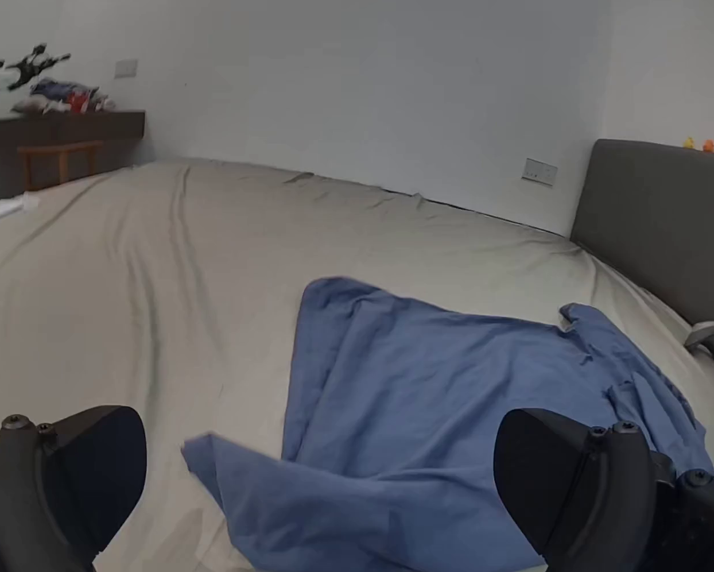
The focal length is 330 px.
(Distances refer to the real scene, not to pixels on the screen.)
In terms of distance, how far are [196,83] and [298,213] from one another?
105.5cm

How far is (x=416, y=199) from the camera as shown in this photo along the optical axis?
1.32 metres

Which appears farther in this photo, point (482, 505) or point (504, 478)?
point (482, 505)

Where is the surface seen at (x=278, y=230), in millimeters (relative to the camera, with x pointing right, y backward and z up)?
(-171, -691, 120)

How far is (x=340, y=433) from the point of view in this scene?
0.883 feet

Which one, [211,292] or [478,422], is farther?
[211,292]

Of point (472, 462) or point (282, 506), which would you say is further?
point (472, 462)

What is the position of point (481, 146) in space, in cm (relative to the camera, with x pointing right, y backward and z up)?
(55.7, -128.3, 59.2)

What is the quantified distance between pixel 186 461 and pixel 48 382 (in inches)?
6.52

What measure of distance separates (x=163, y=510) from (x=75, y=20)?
2468 millimetres

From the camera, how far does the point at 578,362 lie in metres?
0.41

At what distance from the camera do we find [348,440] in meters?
0.26

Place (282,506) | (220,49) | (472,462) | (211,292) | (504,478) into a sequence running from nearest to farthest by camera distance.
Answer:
1. (504,478)
2. (282,506)
3. (472,462)
4. (211,292)
5. (220,49)

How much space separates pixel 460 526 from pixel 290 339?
0.877 feet

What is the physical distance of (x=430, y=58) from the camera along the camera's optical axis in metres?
1.13

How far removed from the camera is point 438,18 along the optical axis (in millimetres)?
1043

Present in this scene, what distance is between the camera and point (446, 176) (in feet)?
4.44

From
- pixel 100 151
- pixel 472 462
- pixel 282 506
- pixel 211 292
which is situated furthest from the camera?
pixel 100 151

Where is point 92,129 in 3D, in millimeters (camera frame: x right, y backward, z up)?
(-1154, -994, 665)

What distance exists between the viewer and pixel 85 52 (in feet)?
3.61

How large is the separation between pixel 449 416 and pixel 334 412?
0.11 m

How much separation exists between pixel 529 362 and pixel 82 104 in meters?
1.77

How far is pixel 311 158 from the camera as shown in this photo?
1363mm
